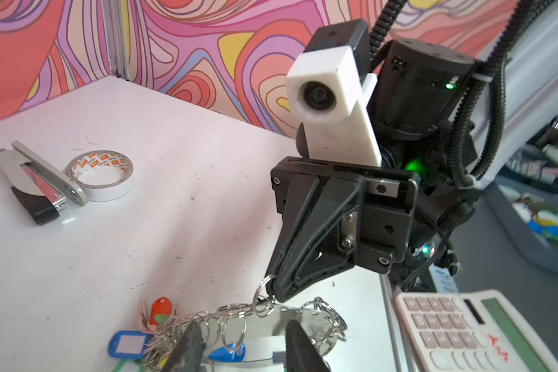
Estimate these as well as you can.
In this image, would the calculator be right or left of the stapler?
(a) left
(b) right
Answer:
b
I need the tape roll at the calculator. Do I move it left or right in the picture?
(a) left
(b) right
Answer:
b
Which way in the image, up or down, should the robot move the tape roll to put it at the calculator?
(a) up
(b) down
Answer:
b
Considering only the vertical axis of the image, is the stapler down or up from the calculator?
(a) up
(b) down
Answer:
a
